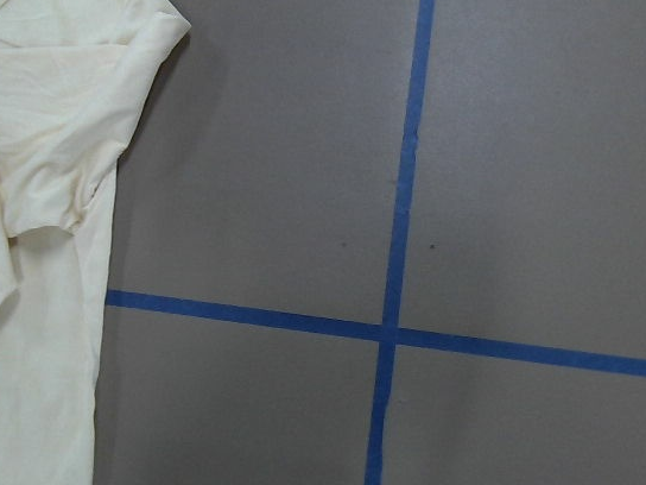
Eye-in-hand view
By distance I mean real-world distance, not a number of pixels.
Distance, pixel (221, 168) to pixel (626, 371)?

It's about 27.6 cm.

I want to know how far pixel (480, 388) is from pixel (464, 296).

Best guess: 5.4 cm.

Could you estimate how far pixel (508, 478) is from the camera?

Maybe 31.8 cm.

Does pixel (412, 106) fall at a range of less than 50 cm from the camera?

yes

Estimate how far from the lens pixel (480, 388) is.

32.7 cm.

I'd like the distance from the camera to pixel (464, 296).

Maybe 33.7 cm.

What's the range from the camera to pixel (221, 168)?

35.8 cm from the camera.

